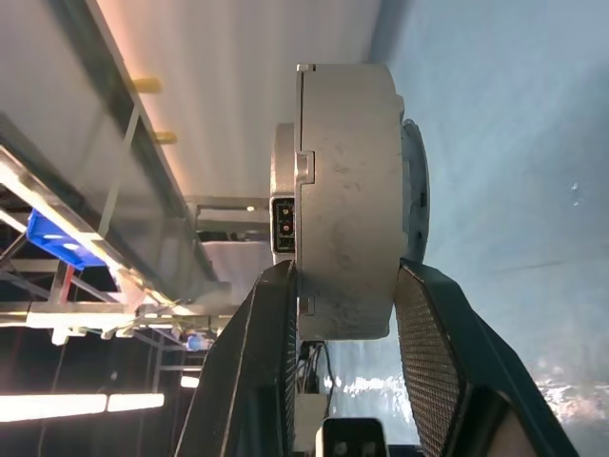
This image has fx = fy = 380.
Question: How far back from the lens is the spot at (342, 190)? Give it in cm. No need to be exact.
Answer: Maybe 9 cm.

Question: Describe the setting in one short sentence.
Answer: It looks like an industrial workspace with metal framing, bright overhead lights and a pale blue surface.

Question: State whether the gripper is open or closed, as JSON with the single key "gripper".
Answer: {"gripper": "closed"}

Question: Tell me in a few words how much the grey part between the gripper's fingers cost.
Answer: Can't tell from the photo.

